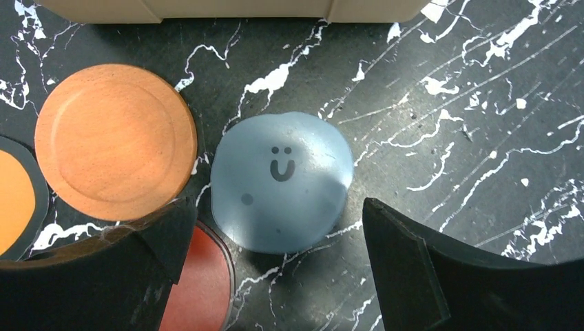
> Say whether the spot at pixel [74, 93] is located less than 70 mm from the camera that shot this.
no
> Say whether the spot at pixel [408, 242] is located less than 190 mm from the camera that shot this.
yes
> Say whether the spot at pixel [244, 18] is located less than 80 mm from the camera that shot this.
no
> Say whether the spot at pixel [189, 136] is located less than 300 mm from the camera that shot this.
yes
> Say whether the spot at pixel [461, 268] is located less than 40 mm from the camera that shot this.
no
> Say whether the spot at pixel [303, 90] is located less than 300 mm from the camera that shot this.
yes
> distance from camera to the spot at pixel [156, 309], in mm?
106 mm
